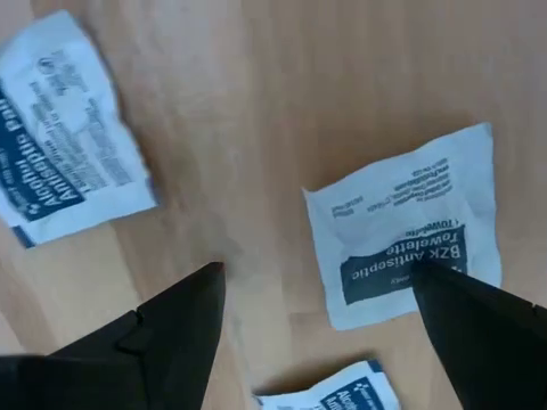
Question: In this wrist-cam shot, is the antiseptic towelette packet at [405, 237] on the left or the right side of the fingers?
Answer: It's right for the antiseptic towelette packet at [405, 237].

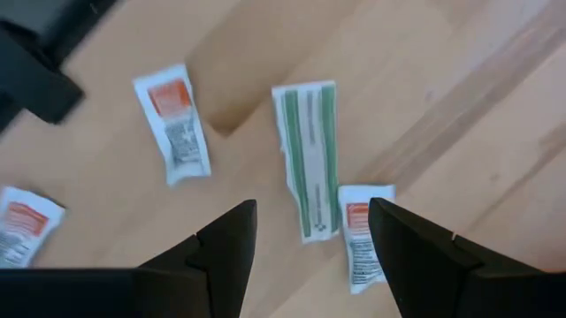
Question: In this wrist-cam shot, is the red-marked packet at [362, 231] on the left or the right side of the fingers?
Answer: It's right for the red-marked packet at [362, 231].

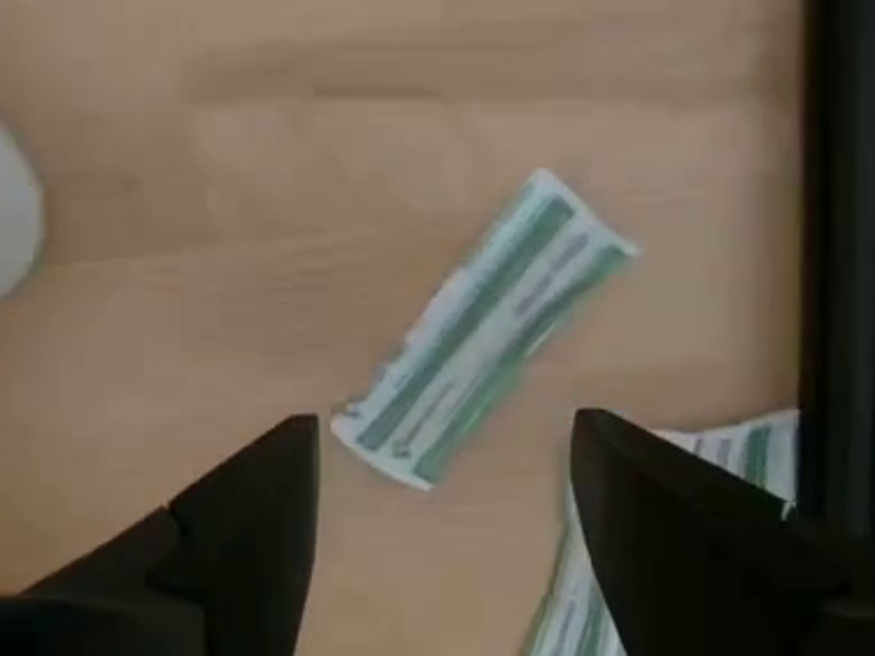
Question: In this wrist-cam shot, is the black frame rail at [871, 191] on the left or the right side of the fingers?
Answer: It's right for the black frame rail at [871, 191].

